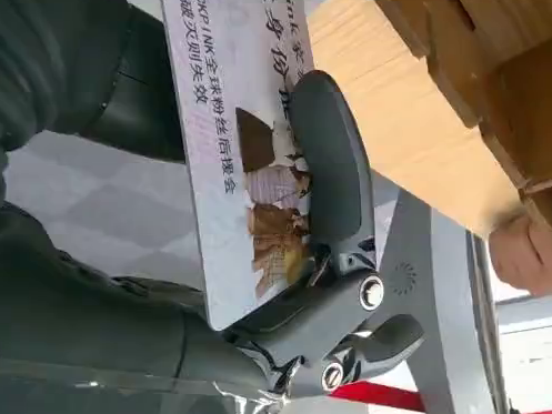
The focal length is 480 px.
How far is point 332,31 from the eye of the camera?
239mm

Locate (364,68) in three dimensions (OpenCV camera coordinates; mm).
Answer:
(50, -77, 261)

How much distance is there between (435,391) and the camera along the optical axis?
3.754 ft

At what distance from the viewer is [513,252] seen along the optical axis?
0.403m

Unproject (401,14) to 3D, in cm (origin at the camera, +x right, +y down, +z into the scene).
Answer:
(3.1, -4.7, 11.3)

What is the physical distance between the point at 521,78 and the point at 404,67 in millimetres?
113

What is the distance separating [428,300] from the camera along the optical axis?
126.1 cm

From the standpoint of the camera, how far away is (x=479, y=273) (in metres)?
1.680

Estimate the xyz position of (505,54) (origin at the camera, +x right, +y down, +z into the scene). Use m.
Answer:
(0.080, -0.053, 0.157)

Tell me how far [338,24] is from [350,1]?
0.050 feet

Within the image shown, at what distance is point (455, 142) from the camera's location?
1.051 feet

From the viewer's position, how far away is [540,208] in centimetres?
14.0

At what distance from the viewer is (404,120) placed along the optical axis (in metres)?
0.301

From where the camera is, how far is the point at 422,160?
0.340 metres
